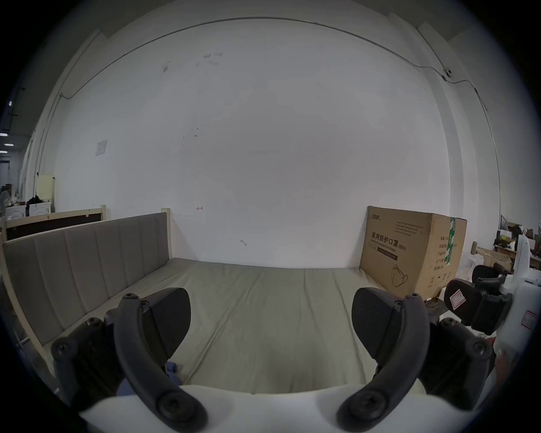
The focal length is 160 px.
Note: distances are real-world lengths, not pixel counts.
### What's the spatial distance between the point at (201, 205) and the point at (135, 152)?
33.2 in

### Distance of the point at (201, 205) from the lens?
42.2 in

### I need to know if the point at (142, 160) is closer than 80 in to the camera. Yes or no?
yes

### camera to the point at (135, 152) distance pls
39.3 in

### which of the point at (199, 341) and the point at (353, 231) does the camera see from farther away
the point at (353, 231)

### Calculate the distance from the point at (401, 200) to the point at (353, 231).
22.4 in

